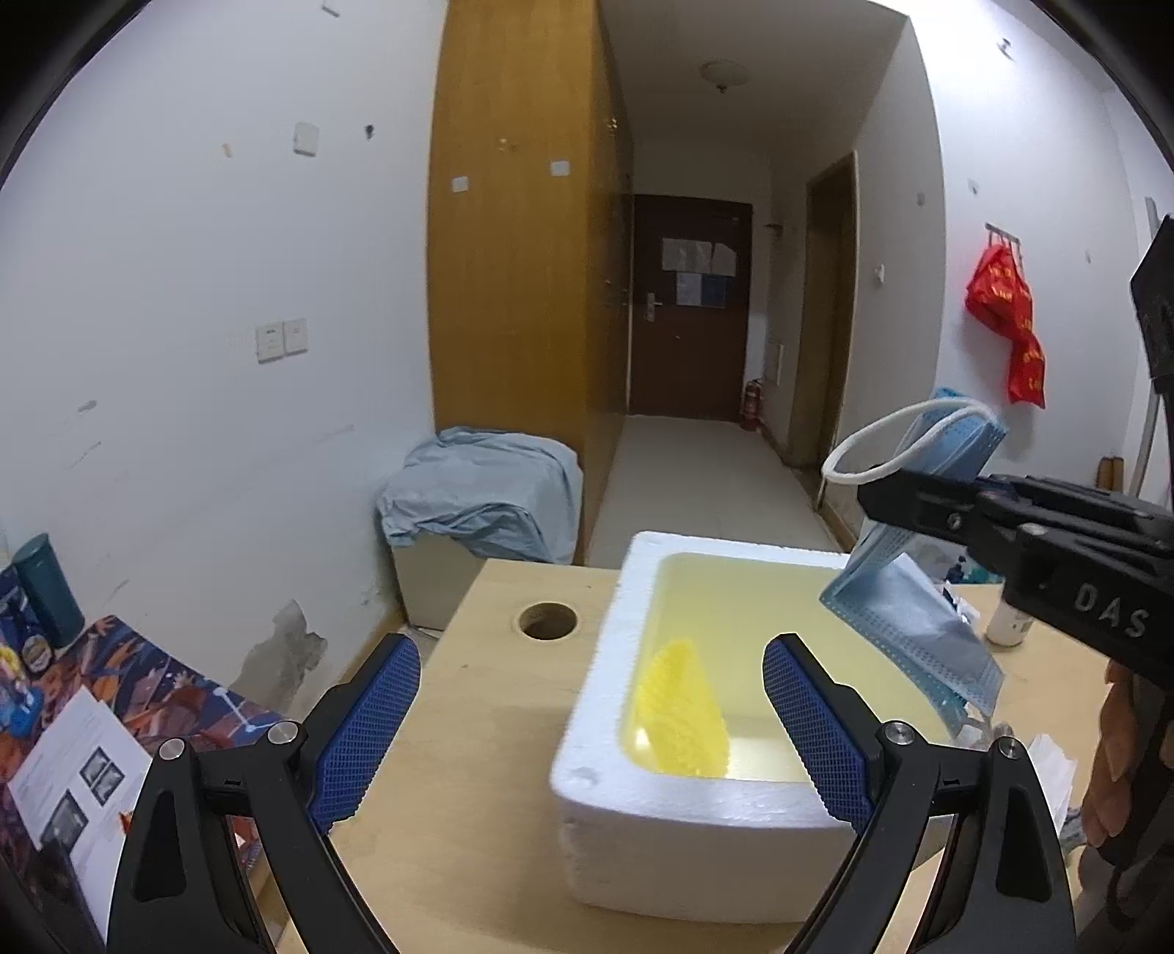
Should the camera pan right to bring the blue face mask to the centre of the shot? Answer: Yes
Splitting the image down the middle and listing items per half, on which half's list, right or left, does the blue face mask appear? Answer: Right
